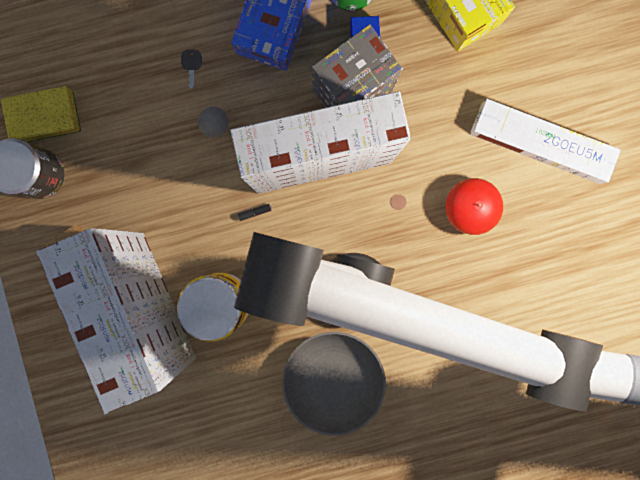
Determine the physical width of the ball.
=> 0.04 m.
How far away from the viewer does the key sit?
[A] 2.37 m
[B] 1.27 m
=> B
